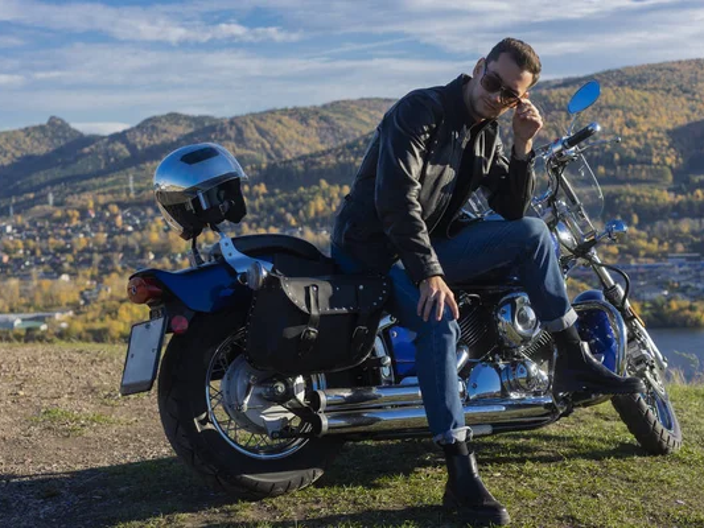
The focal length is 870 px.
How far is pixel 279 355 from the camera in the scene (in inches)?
138

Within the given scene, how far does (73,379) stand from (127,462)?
97.1 inches

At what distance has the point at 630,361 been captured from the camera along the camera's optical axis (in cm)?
462

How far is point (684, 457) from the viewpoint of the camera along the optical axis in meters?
4.42

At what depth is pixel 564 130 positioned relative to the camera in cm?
475

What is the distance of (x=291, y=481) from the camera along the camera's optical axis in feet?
12.0

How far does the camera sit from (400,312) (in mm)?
3629

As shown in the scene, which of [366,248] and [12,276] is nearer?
[366,248]

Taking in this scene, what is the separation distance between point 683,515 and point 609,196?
4493 centimetres

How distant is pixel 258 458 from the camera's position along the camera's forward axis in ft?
11.9

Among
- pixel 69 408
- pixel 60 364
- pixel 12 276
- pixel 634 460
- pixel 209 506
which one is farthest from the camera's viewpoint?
pixel 12 276

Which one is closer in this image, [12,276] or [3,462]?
[3,462]

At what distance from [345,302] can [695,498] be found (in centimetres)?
169

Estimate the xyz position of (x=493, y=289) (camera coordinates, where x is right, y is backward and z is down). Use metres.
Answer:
(0.65, -4.01, 0.12)

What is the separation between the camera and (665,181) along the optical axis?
54.7 metres

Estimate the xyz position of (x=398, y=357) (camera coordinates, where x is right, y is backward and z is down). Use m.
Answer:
(0.20, -3.86, 0.41)

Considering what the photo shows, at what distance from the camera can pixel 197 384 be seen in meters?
3.54

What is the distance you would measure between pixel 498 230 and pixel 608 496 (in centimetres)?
121

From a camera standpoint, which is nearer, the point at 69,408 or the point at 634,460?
the point at 634,460

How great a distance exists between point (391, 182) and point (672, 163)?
58.3 m

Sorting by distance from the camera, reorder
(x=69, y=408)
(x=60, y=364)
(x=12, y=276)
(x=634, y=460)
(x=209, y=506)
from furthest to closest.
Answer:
(x=12, y=276) > (x=60, y=364) > (x=69, y=408) > (x=634, y=460) > (x=209, y=506)

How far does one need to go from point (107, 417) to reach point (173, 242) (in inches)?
1379

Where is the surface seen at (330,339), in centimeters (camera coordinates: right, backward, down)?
(-9, -359, 31)
